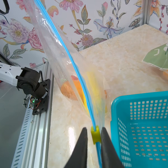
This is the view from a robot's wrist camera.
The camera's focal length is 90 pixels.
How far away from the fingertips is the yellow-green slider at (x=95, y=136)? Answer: 1.1 cm
